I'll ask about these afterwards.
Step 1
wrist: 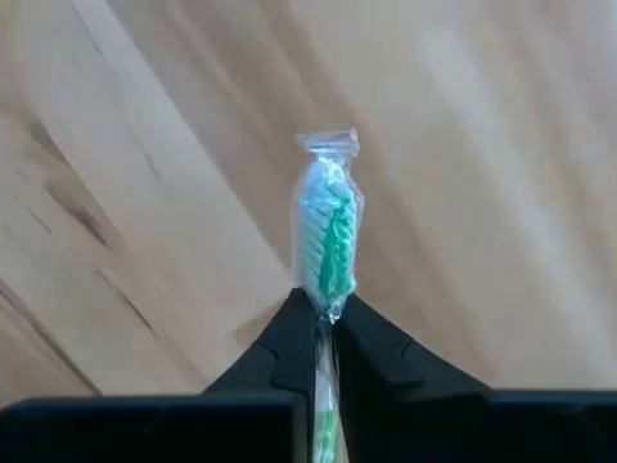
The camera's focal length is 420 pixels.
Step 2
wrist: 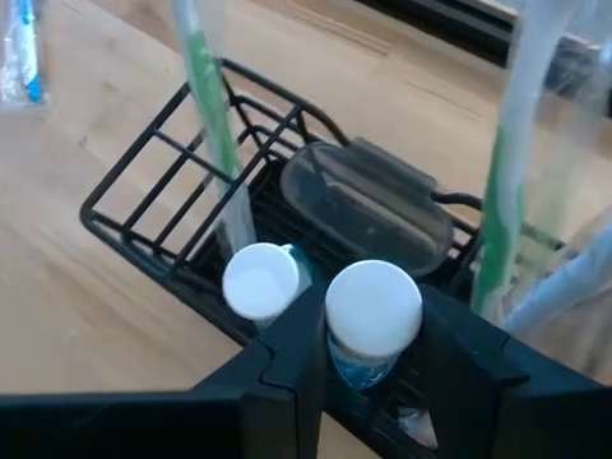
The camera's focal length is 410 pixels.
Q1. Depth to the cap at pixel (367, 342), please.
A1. 9 centimetres.

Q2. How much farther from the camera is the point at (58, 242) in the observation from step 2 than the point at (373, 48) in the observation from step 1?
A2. 10 centimetres.

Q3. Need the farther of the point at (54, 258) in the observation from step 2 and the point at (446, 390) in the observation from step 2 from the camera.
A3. The point at (54, 258) in the observation from step 2.

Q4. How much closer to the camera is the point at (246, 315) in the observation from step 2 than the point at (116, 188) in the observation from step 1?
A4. 3 centimetres.

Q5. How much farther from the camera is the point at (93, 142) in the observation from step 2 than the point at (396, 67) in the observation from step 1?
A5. 11 centimetres.

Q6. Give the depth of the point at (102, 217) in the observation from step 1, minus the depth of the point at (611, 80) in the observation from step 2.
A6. -7 centimetres.

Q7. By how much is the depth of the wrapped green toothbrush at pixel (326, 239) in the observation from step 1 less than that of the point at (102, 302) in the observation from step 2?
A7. 13 centimetres.

